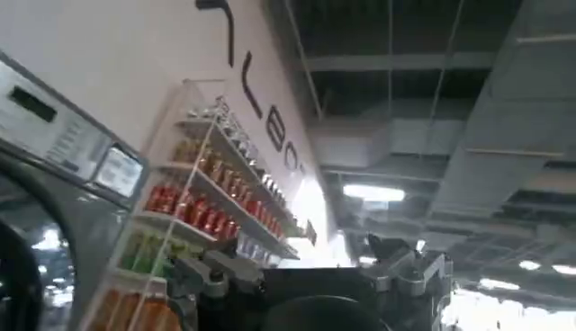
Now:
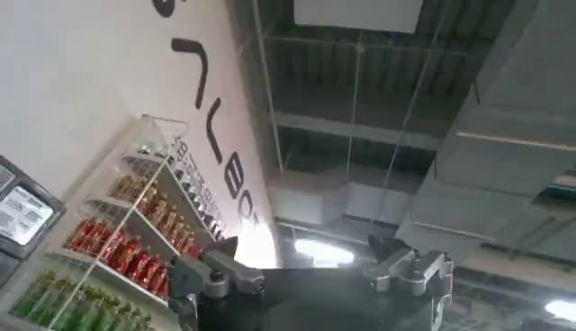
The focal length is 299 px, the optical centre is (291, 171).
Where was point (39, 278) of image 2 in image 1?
[131, 237]
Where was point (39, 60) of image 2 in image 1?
[85, 41]
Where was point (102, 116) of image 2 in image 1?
[148, 87]
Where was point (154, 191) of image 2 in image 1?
[208, 151]
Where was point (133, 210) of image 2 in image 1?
[195, 170]
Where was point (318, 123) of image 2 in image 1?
[353, 61]
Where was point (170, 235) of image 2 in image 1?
[230, 190]
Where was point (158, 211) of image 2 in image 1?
[215, 170]
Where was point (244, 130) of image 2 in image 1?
[279, 82]
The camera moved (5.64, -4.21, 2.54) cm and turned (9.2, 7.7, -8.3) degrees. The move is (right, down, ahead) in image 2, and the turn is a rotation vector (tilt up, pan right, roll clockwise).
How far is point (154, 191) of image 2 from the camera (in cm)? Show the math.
Match in image 1: (208, 151)
Lens distortion: small
With the camera's turn undone = (208, 151) rotated by (-9.2, -7.7, 8.3) degrees = (163, 184)
Parallax in x = 163 - 154 = 9 px, too small to triangulate
Estimated depth ≈ 183.3 cm
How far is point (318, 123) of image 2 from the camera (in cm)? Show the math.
Match in image 1: (353, 61)
Lens distortion: small
With the camera's turn undone = (353, 61) rotated by (-9.2, -7.7, 8.3) degrees = (321, 121)
Parallax in x = 321 - 318 = 3 px, too small to triangulate
Estimated depth ≈ 399.8 cm
